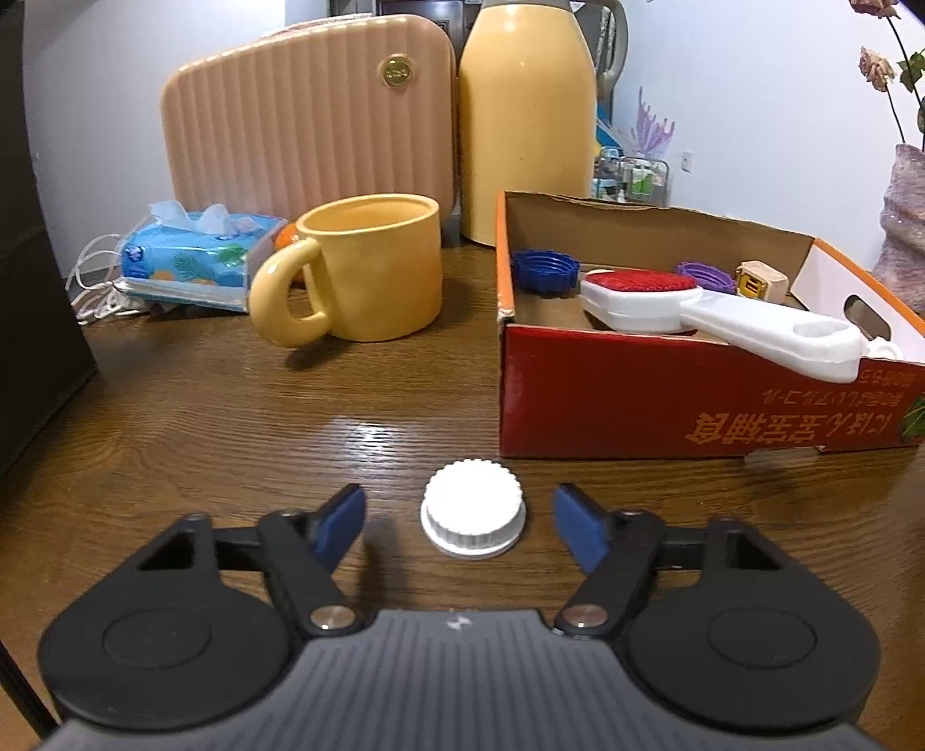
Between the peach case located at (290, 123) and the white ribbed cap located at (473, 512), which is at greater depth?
The peach case

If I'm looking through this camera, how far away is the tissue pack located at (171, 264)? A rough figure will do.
Roughly 28 centimeters

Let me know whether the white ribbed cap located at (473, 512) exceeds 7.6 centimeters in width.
No

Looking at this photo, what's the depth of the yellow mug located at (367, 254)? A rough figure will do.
Roughly 24 centimeters

